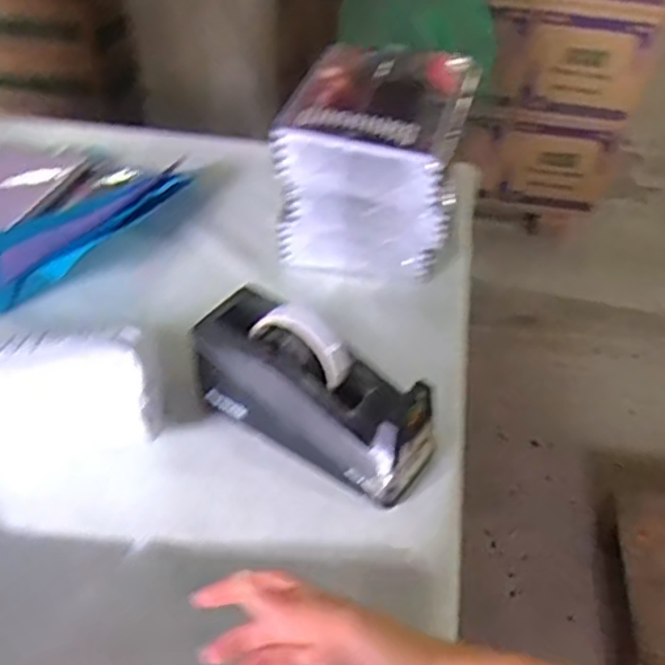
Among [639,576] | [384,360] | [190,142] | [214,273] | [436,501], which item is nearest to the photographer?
[436,501]

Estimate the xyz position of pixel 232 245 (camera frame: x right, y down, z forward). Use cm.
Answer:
(-10.9, -9.5, 82.2)

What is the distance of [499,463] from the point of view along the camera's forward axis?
1575mm

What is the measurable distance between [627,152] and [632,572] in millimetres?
1558

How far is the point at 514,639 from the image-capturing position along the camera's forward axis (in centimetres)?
136.7

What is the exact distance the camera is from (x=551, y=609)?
137.7 cm

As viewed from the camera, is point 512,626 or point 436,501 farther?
point 512,626

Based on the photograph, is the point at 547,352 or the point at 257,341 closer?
the point at 257,341

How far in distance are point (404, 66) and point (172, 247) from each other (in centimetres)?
31.6

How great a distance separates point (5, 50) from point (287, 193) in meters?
1.299

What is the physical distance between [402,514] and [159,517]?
0.635 feet

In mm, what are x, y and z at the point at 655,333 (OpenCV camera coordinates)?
(788, 3, 1822)

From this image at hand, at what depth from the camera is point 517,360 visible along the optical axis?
1.766m

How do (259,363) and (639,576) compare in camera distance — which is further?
(639,576)

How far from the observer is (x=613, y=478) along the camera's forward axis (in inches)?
62.64

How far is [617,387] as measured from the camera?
5.718ft

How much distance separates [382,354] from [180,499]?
24.1 cm

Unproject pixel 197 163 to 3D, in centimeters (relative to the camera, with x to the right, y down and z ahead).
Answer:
(-16.4, -20.5, 91.0)

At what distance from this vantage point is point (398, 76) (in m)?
0.784

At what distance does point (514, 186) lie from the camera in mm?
2037

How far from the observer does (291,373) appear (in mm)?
583

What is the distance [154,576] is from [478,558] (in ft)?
3.377

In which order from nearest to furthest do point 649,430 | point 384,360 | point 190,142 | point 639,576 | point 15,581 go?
point 15,581 → point 384,360 → point 190,142 → point 639,576 → point 649,430
